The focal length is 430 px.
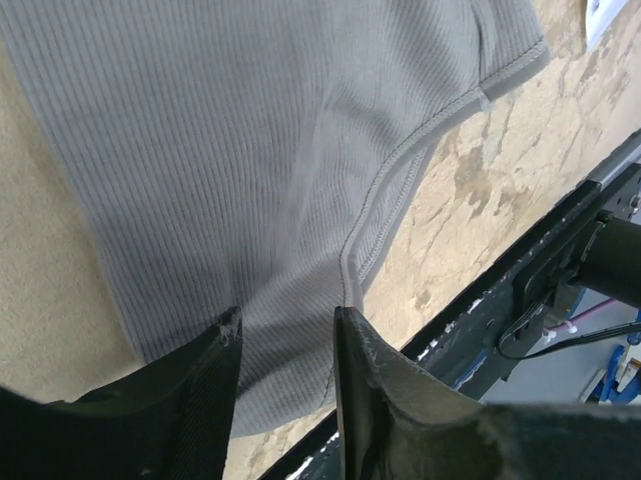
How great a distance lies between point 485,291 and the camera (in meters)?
0.292

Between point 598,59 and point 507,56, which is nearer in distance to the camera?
point 507,56

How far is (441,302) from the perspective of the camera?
263 millimetres

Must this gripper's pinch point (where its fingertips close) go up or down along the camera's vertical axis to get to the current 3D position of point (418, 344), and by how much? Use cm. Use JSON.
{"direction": "down", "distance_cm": 3.8}

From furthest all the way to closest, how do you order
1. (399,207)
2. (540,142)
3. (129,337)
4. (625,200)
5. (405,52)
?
1. (625,200)
2. (540,142)
3. (399,207)
4. (405,52)
5. (129,337)

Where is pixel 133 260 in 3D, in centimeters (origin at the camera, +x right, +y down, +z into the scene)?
(-5.3, 0.6, 12.1)

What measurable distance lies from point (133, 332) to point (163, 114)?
65mm

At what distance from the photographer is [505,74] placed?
0.577 ft

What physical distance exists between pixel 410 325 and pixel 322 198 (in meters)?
0.123

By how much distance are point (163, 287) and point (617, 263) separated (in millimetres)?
339

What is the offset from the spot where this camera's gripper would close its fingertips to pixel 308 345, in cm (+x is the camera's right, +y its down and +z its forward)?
(0.3, 1.6, 2.4)

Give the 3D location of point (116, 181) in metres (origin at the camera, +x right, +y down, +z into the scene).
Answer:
(-0.053, -0.015, 0.111)

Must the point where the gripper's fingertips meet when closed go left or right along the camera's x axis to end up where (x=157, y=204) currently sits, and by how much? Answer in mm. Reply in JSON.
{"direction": "left", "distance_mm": 37}

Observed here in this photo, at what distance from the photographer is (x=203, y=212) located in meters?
0.129

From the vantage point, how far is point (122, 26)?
9.9cm

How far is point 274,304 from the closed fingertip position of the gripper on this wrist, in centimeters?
1.6

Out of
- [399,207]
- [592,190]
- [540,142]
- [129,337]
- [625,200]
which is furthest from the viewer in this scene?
[625,200]

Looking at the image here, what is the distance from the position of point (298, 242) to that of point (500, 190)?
0.509ft

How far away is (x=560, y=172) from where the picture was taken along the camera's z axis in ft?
1.006

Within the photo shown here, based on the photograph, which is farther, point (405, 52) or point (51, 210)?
point (405, 52)

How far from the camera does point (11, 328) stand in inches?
4.37

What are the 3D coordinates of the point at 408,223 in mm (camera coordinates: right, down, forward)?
(42, -8, 208)

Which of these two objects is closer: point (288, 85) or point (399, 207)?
point (288, 85)

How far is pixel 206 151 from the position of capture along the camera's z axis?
4.86 inches

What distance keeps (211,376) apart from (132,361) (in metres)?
0.054

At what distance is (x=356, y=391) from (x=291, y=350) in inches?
2.71

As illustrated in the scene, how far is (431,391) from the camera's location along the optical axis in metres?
0.081
